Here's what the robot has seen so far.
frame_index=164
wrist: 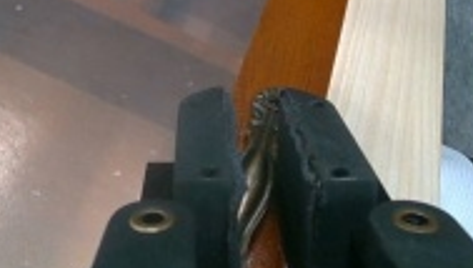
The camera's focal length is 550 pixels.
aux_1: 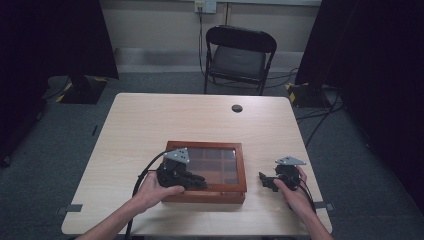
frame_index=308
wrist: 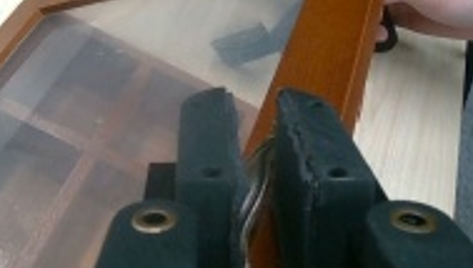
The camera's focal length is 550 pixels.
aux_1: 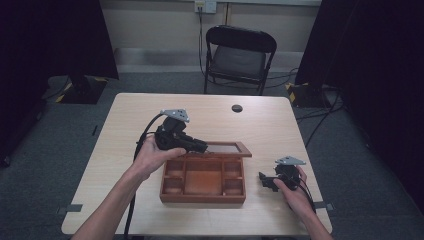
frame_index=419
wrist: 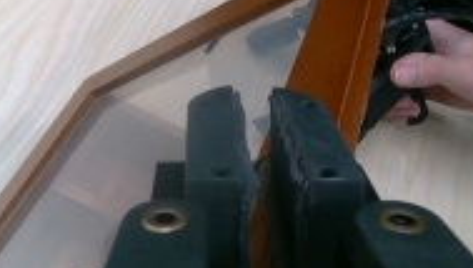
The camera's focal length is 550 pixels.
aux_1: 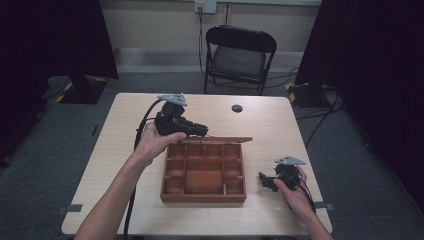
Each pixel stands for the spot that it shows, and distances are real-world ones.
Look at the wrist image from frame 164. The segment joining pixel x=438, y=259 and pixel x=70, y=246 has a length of 9.4 cm.
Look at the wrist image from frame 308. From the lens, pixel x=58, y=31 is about 28.7 cm away.
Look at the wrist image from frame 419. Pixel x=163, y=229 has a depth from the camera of 7.1 cm.
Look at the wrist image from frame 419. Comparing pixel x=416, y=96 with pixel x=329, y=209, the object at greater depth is pixel x=416, y=96.
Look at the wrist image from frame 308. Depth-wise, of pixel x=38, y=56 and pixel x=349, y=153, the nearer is pixel x=349, y=153.
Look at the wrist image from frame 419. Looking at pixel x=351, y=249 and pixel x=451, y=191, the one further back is pixel x=451, y=191.
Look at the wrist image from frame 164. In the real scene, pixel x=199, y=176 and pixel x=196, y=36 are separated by 11.1 cm, point to point.
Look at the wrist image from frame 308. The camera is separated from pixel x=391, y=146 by 39.5 cm.
